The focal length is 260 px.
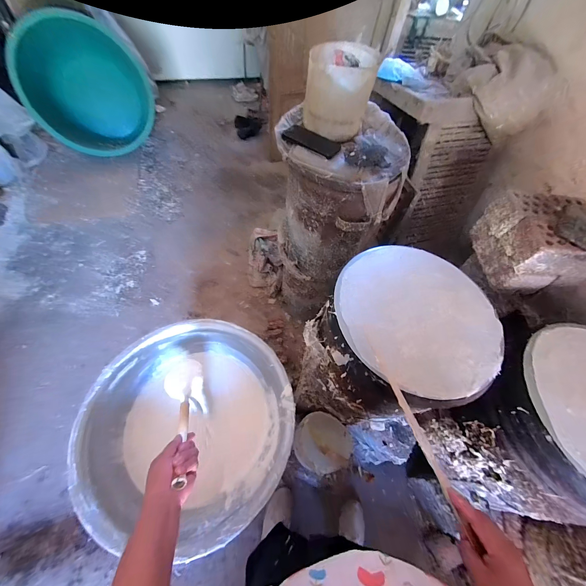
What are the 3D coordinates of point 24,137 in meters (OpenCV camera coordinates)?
(-1.816, -1.051, 1.754)

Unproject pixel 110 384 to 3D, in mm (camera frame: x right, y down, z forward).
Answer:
(-477, 240, 677)

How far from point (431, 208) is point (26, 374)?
2.029 meters

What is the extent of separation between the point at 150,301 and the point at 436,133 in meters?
1.573

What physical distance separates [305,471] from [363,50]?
1367 millimetres

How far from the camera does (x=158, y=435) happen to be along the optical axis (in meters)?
0.787

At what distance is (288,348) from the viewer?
1.401 meters

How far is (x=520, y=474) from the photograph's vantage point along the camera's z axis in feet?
1.773

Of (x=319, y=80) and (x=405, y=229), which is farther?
(x=405, y=229)

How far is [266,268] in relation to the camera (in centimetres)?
161.0

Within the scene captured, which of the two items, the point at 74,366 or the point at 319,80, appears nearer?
the point at 319,80

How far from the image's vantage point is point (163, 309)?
4.839ft

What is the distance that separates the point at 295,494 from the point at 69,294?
1.558 meters

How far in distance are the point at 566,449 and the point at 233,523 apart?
647mm

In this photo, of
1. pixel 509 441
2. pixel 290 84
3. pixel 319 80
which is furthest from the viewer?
pixel 290 84

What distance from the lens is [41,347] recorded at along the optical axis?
4.267ft

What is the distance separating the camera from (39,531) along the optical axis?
1.026m

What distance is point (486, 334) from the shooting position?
557mm

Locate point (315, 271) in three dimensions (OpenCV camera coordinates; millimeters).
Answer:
(89, -86, 1039)

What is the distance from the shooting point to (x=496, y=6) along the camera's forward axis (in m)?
0.942

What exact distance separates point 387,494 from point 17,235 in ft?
8.067

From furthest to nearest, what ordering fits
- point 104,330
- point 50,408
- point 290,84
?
point 290,84, point 104,330, point 50,408

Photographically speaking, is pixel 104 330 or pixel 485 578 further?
pixel 104 330
